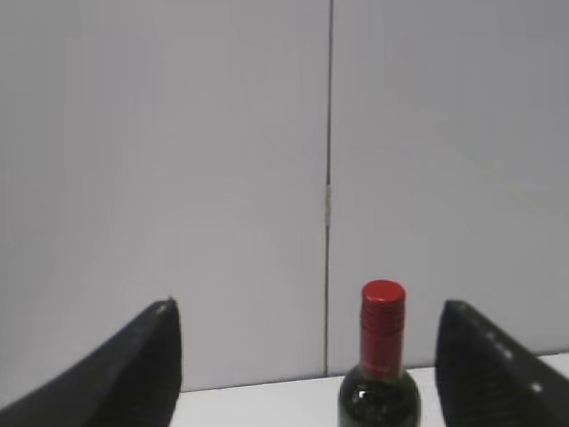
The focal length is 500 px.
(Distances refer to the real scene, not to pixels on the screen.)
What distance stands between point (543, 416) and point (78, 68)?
0.478 m

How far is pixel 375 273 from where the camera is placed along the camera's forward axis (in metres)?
0.564

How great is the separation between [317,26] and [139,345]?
0.423m

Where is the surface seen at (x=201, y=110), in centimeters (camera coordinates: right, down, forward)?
(-8.0, -10.0, 48.7)

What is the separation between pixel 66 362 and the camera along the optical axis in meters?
0.579

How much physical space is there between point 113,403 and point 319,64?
0.435 meters

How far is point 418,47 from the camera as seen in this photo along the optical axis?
0.478 metres

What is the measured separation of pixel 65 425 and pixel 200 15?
1.438 ft

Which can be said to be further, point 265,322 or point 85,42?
point 265,322

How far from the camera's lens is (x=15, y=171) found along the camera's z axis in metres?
0.493

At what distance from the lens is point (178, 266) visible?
1.792 feet

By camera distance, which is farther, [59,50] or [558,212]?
[558,212]

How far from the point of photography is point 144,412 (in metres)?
0.097

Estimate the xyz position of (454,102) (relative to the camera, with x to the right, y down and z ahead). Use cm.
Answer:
(17.1, -11.2, 50.1)

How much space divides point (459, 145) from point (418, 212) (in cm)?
8.3

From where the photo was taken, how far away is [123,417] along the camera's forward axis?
88 millimetres

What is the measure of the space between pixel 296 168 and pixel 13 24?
282mm

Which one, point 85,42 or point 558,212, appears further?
point 558,212

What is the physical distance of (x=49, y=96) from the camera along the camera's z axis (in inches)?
18.50

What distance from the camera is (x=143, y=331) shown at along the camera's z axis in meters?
0.101

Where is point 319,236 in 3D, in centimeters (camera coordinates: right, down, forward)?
(3.9, 2.5, 54.7)
